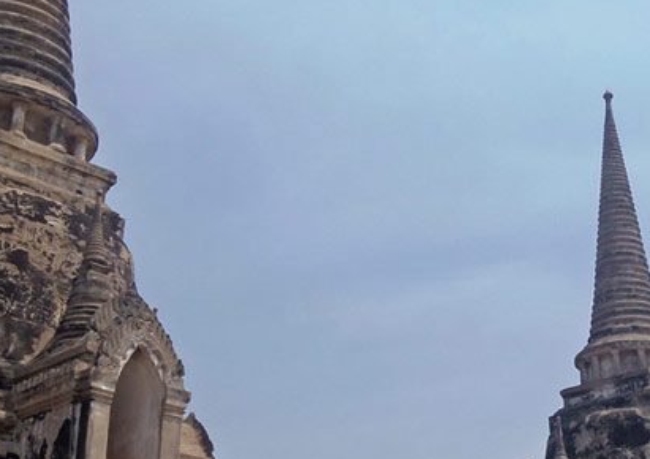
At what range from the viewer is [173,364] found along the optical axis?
1799cm

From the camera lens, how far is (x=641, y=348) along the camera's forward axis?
33818 mm

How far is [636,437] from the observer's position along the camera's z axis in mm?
32073

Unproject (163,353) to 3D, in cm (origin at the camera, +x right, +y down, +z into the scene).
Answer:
(-229, 178, 1800)

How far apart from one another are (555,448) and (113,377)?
56.5ft

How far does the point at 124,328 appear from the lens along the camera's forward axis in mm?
17323

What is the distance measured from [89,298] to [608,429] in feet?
61.7

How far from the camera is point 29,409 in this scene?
17608mm

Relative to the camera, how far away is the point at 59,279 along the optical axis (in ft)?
65.6

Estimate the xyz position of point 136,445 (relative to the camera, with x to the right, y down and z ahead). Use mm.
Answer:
(-2663, 3073, 17876)

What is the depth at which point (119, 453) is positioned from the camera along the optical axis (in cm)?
1815

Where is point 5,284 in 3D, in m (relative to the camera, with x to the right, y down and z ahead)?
(-4.83, 0.84, 19.33)

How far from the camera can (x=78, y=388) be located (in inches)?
652

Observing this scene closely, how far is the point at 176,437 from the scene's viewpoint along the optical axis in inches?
693
